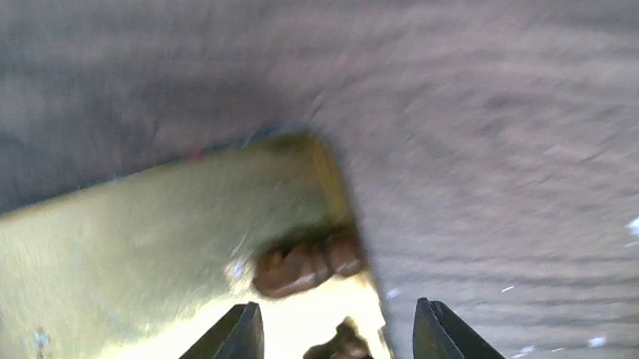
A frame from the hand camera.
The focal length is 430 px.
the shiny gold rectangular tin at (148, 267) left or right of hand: Left.
